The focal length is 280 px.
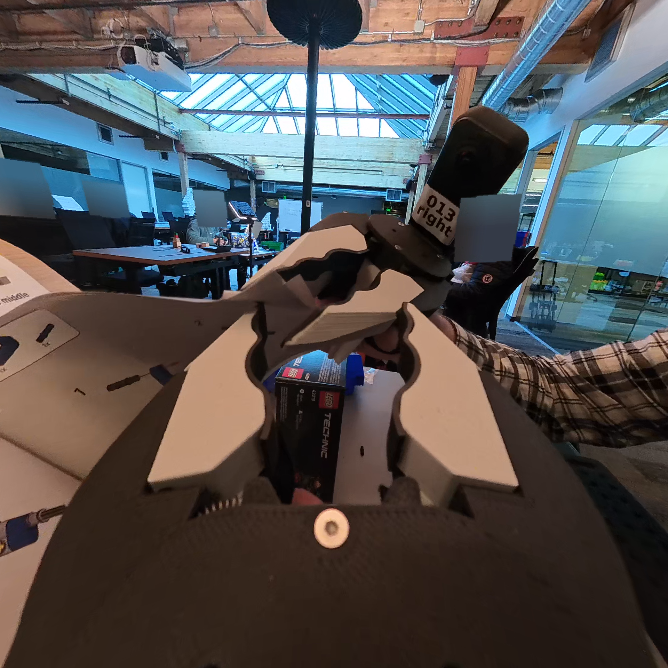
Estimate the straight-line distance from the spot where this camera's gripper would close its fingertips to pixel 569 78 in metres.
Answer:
5.156

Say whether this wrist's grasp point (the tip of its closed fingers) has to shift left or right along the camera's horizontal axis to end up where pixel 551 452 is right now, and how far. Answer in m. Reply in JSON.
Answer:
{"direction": "right", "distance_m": 0.051}

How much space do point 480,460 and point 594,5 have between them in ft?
16.189

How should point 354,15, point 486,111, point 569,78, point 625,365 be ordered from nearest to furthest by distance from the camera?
1. point 486,111
2. point 625,365
3. point 354,15
4. point 569,78

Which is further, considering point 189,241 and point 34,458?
point 189,241

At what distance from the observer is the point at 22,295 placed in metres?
0.192

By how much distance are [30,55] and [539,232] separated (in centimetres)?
710.4

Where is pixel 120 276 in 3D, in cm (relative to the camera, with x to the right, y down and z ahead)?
(-184.4, -49.5, 242.5)

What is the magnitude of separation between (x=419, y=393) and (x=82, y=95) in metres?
7.733

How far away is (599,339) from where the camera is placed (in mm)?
2788

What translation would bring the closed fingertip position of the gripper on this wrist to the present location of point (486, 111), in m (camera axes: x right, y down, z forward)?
(0.086, -0.110, 0.007)

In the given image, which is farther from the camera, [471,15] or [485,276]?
[471,15]

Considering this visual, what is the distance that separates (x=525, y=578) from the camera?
0.043 meters

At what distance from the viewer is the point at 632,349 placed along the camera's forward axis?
0.349m

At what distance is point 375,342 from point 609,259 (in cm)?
331.5

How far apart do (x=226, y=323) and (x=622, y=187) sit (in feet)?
11.903

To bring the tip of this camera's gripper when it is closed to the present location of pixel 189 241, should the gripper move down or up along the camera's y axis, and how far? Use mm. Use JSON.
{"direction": "up", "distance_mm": 1032}

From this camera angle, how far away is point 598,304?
2.808 m

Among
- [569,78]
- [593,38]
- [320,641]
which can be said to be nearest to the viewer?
[320,641]

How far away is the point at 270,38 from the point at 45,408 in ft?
16.190

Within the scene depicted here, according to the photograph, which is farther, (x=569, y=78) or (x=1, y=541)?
(x=569, y=78)

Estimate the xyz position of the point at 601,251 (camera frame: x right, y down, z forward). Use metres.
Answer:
(2.426, -0.748, 2.547)

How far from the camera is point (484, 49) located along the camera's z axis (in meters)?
3.057

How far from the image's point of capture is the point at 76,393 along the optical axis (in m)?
0.141

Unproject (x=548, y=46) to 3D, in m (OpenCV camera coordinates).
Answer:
(1.773, -2.376, 2.312)

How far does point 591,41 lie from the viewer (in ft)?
9.460

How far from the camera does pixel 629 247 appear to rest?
2.245 m
